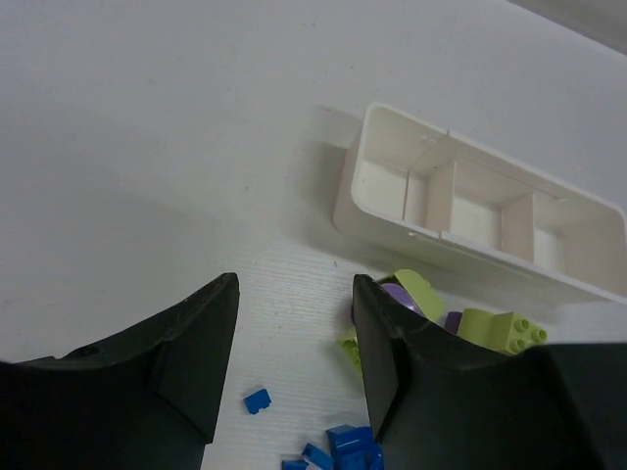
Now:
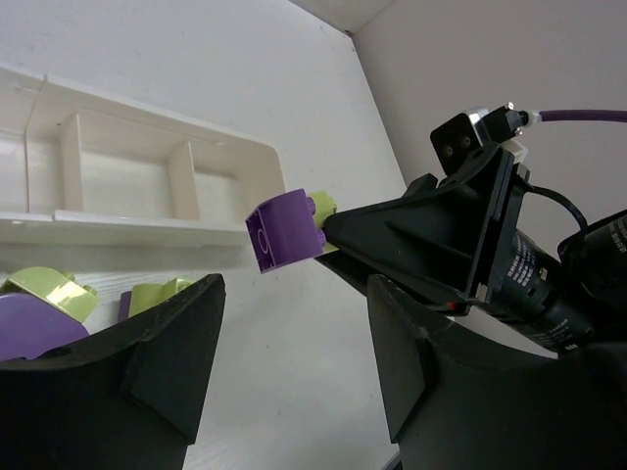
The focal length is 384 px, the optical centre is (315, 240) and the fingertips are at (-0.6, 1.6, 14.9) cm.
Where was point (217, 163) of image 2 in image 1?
[547, 217]
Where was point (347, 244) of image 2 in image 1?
out of view
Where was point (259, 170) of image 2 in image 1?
[593, 232]
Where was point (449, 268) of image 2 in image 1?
out of view
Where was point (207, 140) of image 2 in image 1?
[550, 195]
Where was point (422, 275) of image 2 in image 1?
out of view
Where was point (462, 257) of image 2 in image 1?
out of view
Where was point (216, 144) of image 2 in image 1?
[557, 200]
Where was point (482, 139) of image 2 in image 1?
out of view
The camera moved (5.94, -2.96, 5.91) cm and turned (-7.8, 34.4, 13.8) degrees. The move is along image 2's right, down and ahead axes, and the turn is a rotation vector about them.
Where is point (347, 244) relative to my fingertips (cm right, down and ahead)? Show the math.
Match in image 1: out of view, so can't triangulate
Depth by eye ≈ 19.3 cm
Right of the camera = (x − centre x) × depth / focal length = (347 − 315) × 19.3 / 384 = 1.6 cm
Down from the camera = (y − centre y) × depth / focal length = (244 − 240) × 19.3 / 384 = 0.2 cm
From the fingertips = (right, down, depth) − fingertips = (1.6, 0.2, 19.3) − (-0.6, 1.6, 14.9) = (2.2, -1.4, 4.4) cm
Between the fingers? no
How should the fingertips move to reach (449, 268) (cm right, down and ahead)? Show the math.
Match in image 1: out of view, so can't triangulate
Depth by eye ≈ 20.6 cm
Right of the camera = (x − centre x) × depth / focal length = (449 − 315) × 20.6 / 384 = 7.2 cm
Down from the camera = (y − centre y) × depth / focal length = (268 − 240) × 20.6 / 384 = 1.5 cm
From the fingertips = (right, down, depth) − fingertips = (7.2, 1.5, 20.6) − (-0.6, 1.6, 14.9) = (7.8, -0.1, 5.7) cm
Between the fingers? no
